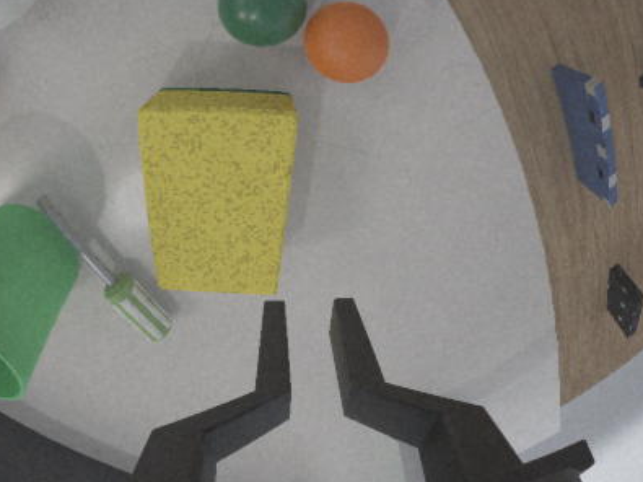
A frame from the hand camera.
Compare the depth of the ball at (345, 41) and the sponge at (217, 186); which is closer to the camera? ball
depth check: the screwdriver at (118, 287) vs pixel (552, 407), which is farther pixel (552, 407)
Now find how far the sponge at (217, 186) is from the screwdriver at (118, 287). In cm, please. 11.9
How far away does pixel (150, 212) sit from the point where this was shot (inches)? 6.5
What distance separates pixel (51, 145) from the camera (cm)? 17.0
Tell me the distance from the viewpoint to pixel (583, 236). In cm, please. 154.4
